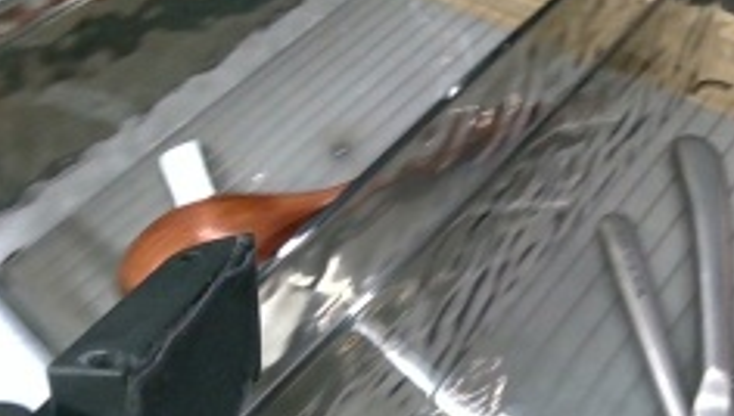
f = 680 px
What's the depth to the spot at (166,336)? Answer in mm. Format: JSON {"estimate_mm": 69}
Which one is farther, camera-wise: the spot at (561,125) or the spot at (79,284)? Format: JSON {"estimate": "spot at (79,284)"}
Give the depth of the spot at (216,4) relative to the camera. Answer in mm. Format: JSON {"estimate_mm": 331}
I need to know if the spot at (222,374) is closer than 44 mm to the camera. Format: JSON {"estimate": false}
Can you tell how far the spot at (598,364) is from the camera? Answer in mm. Format: JSON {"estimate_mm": 211}
Checking: how far is the spot at (620,57) from my camera right now? Answer in mm. Format: JSON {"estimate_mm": 215}
